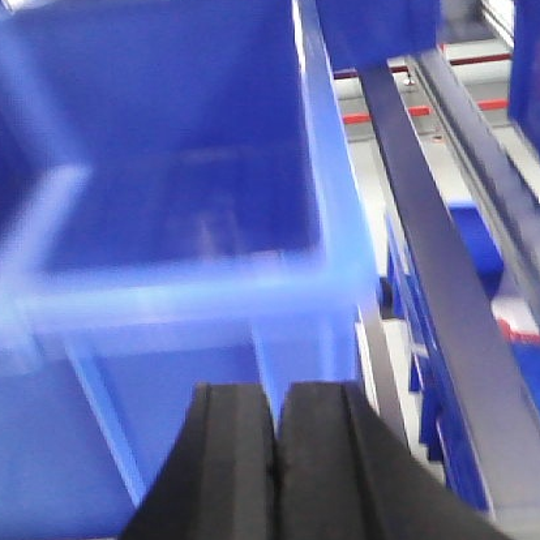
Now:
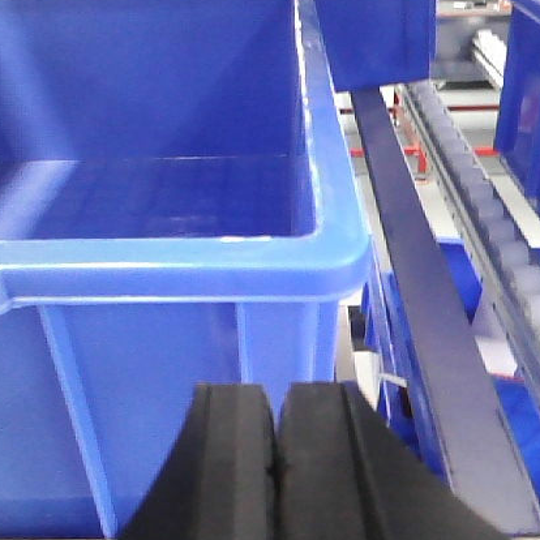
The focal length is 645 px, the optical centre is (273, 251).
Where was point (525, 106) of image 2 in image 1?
[536, 73]
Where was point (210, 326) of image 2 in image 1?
[227, 342]
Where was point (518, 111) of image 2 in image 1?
[529, 78]
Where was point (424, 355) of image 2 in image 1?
[446, 338]
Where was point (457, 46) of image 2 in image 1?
[465, 6]
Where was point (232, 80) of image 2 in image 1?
[238, 74]
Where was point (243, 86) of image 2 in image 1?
[249, 80]
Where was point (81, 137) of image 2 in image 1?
[96, 144]
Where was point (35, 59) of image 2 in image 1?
[44, 72]
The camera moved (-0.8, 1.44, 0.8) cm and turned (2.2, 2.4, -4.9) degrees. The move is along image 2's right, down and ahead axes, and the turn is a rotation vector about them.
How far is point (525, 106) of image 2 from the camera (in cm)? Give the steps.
Match in image 1: (536, 73)
Lens distortion: small
With the camera's turn undone = (536, 73) rotated by (-2.2, -2.4, 4.9) degrees = (516, 123)
Parallax in y = 123 - 106 = 17 px
Pixels from centre = 123 - 251 = -128 px
Depth = (focal length * move down - pixels from centre * move ahead) / parallax = (645 * 1.44 - (-128) * 0.8) / 17 = (928.8 - (-102.4)) / 17 = 1031.2 / 17 = 60.7 cm
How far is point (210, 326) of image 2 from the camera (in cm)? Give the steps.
Match in image 1: (227, 342)
Lens distortion: small
With the camera's turn undone = (227, 342) rotated by (-2.2, -2.4, 4.9) degrees = (191, 362)
Parallax in y = 362 - 326 = 36 px
Pixels from centre = 362 - 251 = 111 px
Depth = (focal length * move down - pixels from centre * move ahead) / parallax = (645 * 1.44 - 111 * 0.8) / 36 = (928.8 - 88.8) / 36 = 840 / 36 = 23.3 cm
